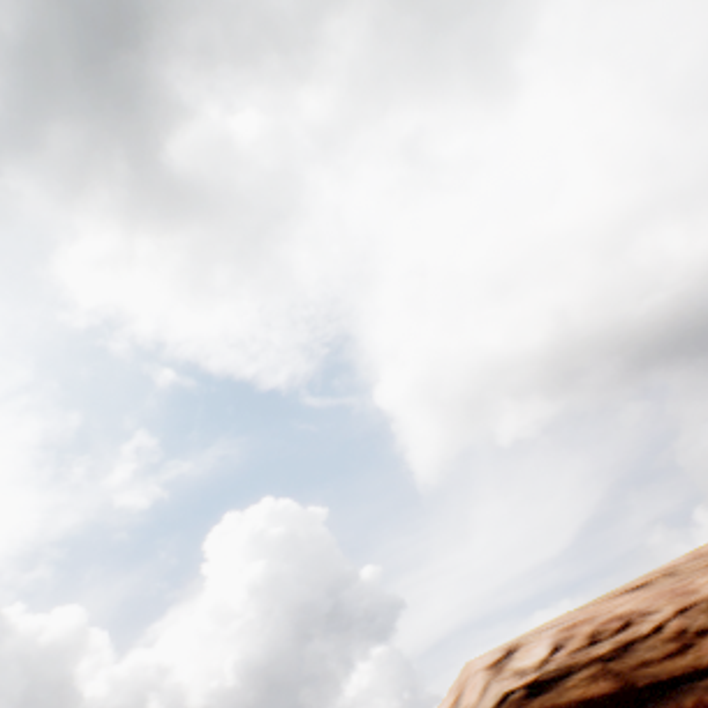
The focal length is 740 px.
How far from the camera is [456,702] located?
439cm

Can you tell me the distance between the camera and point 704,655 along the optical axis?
345 centimetres

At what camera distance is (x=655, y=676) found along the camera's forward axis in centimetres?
332

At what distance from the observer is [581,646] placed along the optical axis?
13.6 feet
